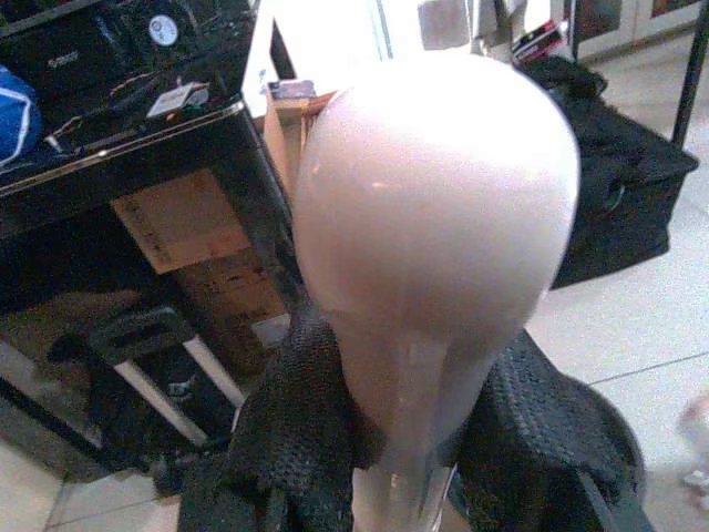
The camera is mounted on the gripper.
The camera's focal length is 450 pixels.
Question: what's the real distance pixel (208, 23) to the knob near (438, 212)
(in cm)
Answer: 104.5 centimeters

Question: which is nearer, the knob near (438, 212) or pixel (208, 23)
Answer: the knob near (438, 212)

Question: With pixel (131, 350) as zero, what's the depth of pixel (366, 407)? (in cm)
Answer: -67.0 centimeters

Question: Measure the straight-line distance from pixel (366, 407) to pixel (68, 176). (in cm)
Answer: 65.3 centimeters

